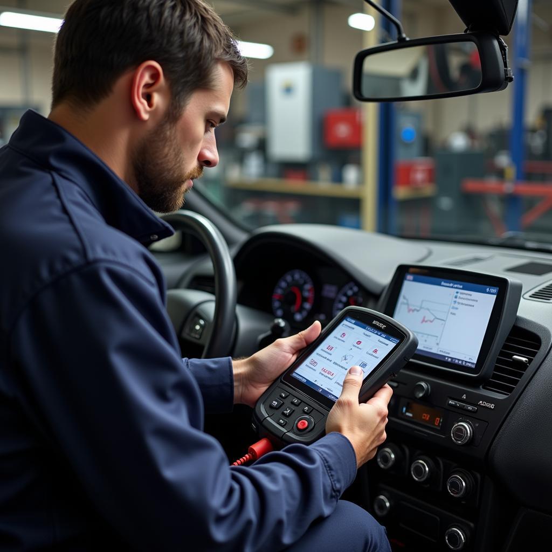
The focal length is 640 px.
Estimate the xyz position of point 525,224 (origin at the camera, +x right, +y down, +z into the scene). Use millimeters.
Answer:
(2513, -519, 6469)

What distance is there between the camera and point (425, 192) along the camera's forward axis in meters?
7.72

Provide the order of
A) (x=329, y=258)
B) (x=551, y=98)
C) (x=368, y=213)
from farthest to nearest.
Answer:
(x=551, y=98), (x=368, y=213), (x=329, y=258)

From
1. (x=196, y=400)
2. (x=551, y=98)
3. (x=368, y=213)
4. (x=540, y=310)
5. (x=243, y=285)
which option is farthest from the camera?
(x=551, y=98)

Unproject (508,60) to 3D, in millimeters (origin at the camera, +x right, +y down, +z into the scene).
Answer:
(408, -379, 1126)

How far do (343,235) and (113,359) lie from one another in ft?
3.96

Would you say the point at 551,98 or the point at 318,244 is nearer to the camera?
the point at 318,244

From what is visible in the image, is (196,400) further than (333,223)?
No

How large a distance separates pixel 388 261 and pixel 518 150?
4166 mm

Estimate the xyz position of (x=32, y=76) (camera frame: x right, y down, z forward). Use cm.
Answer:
(-498, -409, 1313)

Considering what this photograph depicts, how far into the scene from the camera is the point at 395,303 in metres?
1.46

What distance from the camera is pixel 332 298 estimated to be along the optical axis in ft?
5.88

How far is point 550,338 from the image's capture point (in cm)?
123

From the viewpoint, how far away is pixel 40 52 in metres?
13.3

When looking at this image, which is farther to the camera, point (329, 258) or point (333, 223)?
point (333, 223)

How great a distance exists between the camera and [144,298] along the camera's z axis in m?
0.72

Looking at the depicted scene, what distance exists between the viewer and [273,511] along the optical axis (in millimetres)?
771

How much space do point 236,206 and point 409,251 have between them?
7164 mm

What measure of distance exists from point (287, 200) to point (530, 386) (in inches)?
278

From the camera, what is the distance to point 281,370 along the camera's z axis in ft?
3.94

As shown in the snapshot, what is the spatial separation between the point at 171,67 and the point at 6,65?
1342cm

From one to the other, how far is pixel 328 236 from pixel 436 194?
545cm

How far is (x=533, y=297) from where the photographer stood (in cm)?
137
